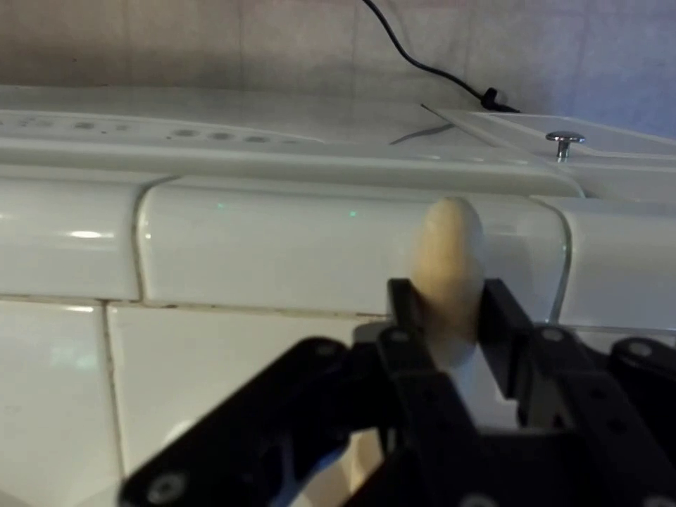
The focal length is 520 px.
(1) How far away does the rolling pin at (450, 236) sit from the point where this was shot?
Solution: 15.8 cm
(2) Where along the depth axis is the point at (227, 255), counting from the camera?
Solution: 19.3 cm
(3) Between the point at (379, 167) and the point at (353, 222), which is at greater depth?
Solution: the point at (379, 167)
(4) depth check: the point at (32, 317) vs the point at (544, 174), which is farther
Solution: the point at (544, 174)
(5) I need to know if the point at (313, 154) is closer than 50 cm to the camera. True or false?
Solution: true
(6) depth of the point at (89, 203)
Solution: 19.3 cm
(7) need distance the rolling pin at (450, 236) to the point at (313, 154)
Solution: 12.4 cm
